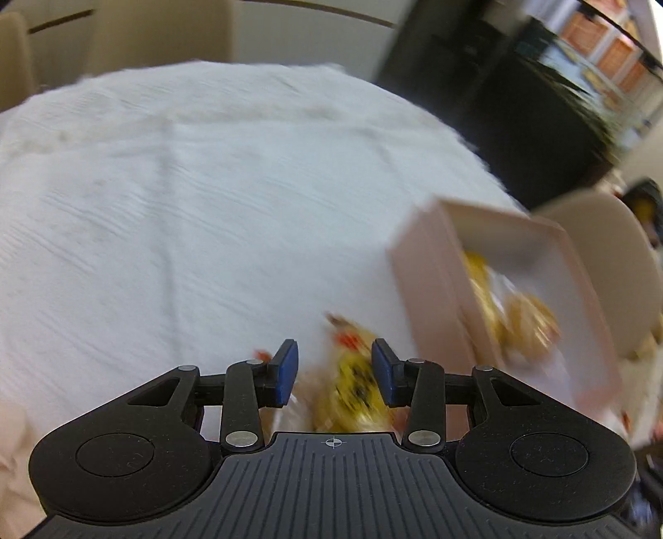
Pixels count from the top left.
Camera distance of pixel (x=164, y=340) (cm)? 17.5 cm
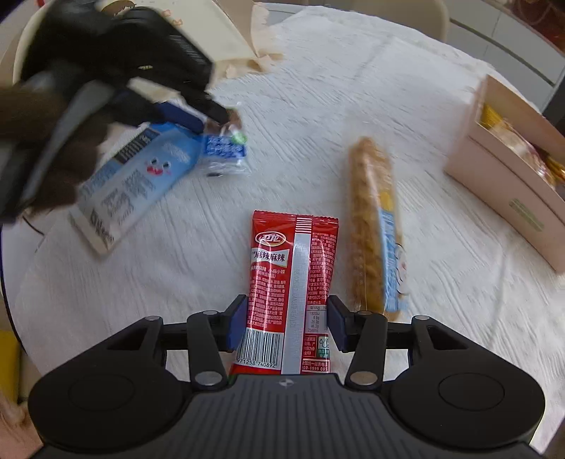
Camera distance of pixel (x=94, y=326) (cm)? 16.7 cm
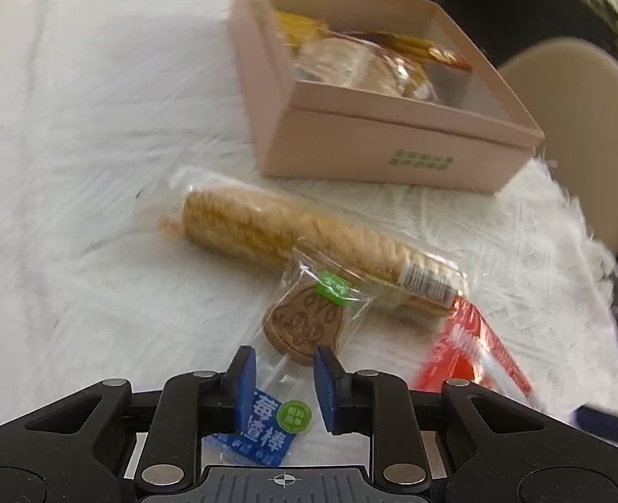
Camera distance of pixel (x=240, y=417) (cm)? 9.4 cm
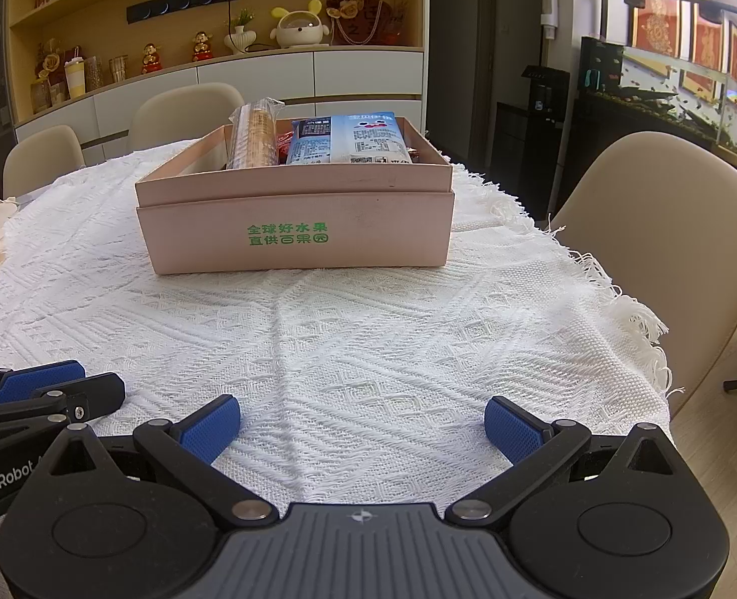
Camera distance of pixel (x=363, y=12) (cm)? 126.1 cm
